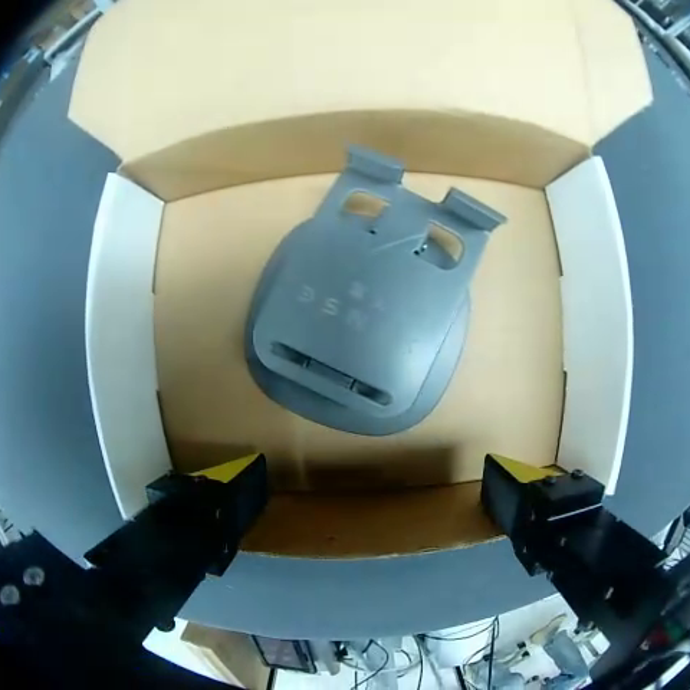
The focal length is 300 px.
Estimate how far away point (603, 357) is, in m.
0.100
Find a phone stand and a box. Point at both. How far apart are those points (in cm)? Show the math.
Phone stand: pixel (358, 338), depth ≈ 9.8 cm
Box: pixel (132, 345), depth ≈ 9.7 cm
Offset across the image ≈ 9.6 cm
Depth offset = 9.8 - 9.7 = 0.1 cm
Total distance = √(offset across the image² + depth offset²) = √(9.6² + 0.1²) = 9.6 cm
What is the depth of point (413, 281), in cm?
9.8
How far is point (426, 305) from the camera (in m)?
0.099
